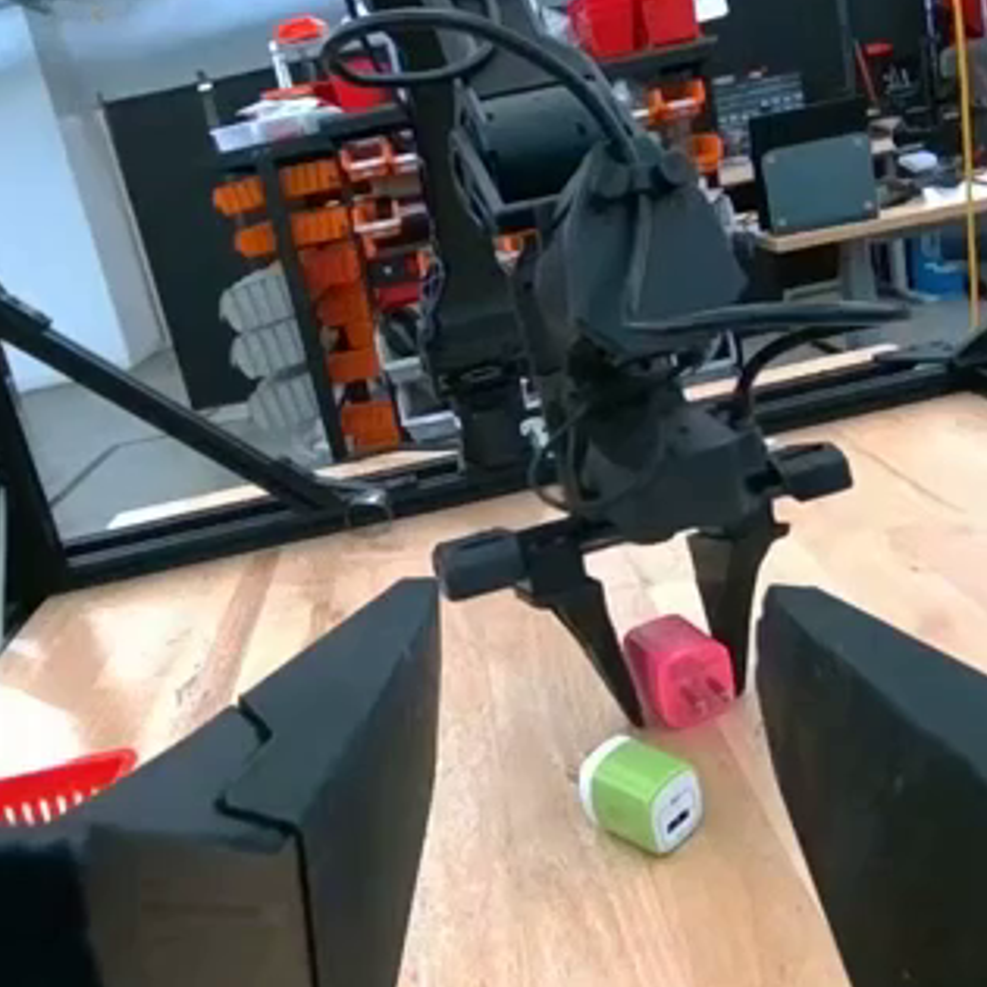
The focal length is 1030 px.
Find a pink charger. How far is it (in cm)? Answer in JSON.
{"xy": [684, 678], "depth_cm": 41.7}
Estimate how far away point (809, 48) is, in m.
3.856
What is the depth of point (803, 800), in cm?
9.3
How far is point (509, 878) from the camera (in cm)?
35.9
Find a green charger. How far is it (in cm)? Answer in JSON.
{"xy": [634, 784], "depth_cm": 35.8}
